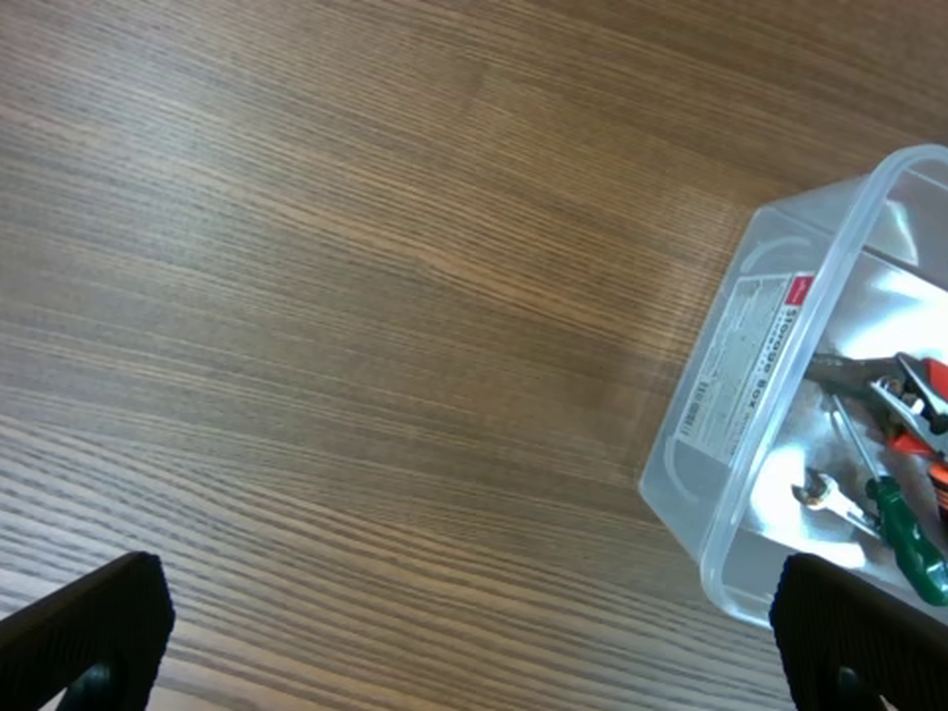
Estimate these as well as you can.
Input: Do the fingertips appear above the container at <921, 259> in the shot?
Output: Nope.
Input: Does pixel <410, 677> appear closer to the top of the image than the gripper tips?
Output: Nope.
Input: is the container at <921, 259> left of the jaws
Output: Nope
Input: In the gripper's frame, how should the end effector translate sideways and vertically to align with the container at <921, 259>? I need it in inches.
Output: It's 9in right and 1in down in the gripper's frame.
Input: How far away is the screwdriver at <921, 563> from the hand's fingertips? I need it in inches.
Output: About 13in.
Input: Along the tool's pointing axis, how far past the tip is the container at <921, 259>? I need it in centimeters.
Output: I'd say 25cm.
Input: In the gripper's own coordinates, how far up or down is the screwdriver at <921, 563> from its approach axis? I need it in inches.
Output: Move the gripper 7in down.
